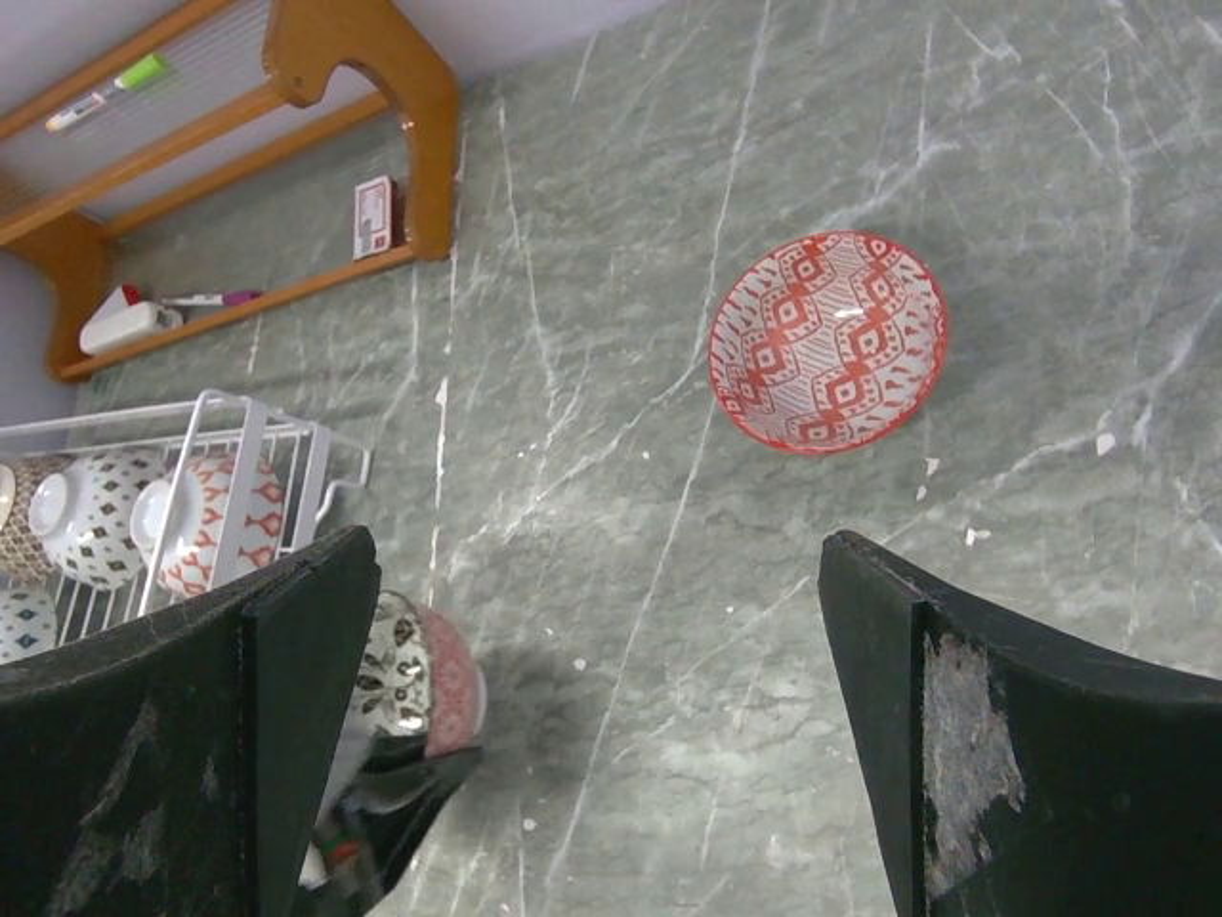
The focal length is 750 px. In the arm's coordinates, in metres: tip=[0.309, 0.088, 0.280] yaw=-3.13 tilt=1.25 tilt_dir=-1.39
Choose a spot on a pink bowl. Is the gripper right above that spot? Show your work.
Pink bowl: at (829, 339)
Going straight down, the gripper lands at: (864, 641)
Error right in the image ≈ -0.001 m
Error up in the image ≈ 0.164 m
Image right, in the arm's axes = (cos(yaw), sin(yaw)) = (cos(-3.13), sin(-3.13)) = (-1.000, -0.012)
Image up, in the arm's axes = (-sin(yaw), cos(yaw)) = (0.012, -1.000)
Move = error right × image right + error up × image up = -0.001 × (-1.000, -0.012) + 0.164 × (0.012, -1.000) = (0.003, -0.164) m
Target = tip + move = (0.309, 0.088) + (0.003, -0.164) = (0.312, -0.076) m
Length of the move = √(0.003² + (-0.164)²) = 0.164 m
Lined up (within 0.02 m)? 0.164 ≥ 0.02, so no
